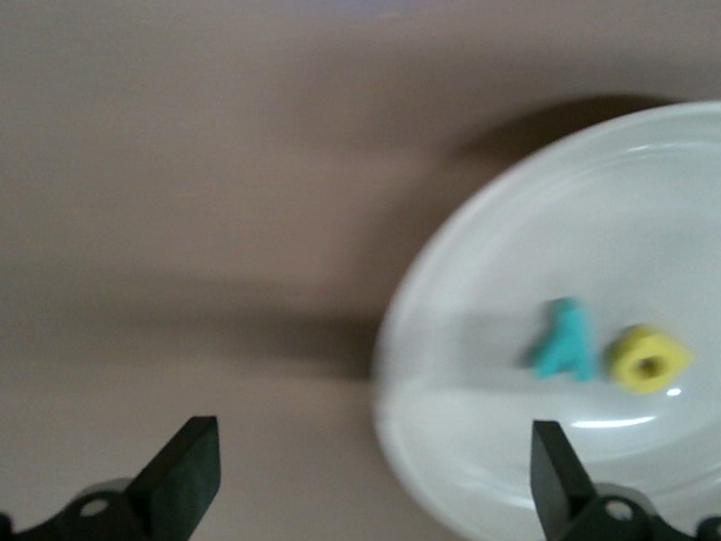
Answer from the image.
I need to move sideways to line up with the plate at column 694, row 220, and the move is 109 mm right.
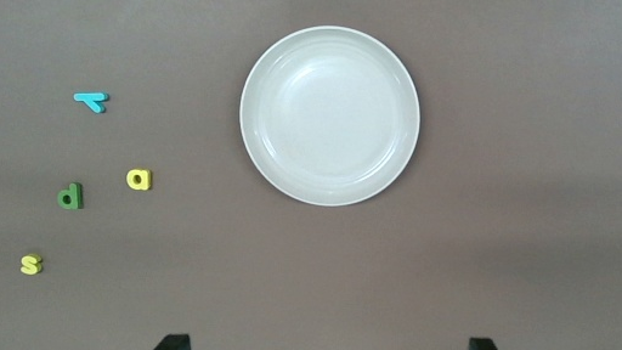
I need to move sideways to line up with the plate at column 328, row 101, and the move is 27 mm left.
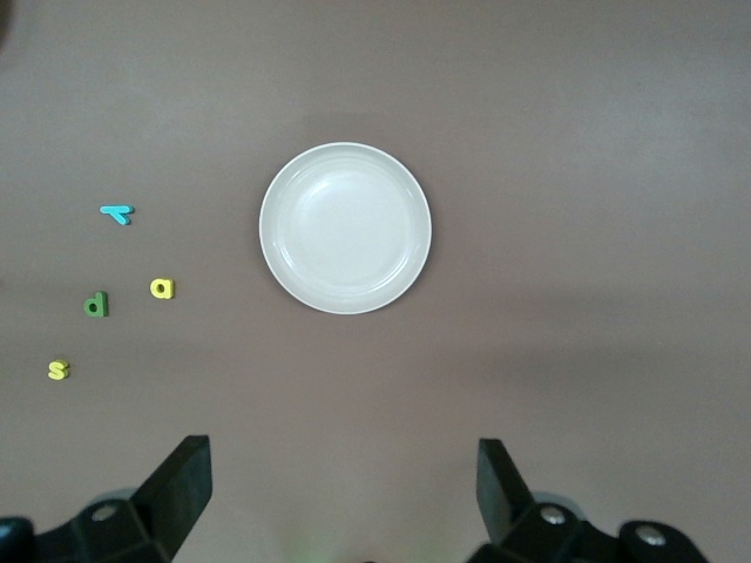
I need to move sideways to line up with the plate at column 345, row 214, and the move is 25 mm left.
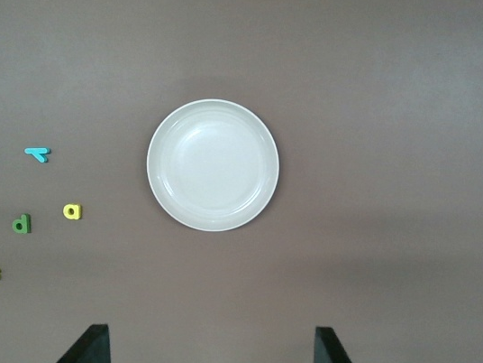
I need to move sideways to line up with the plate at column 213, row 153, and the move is 25 mm left.
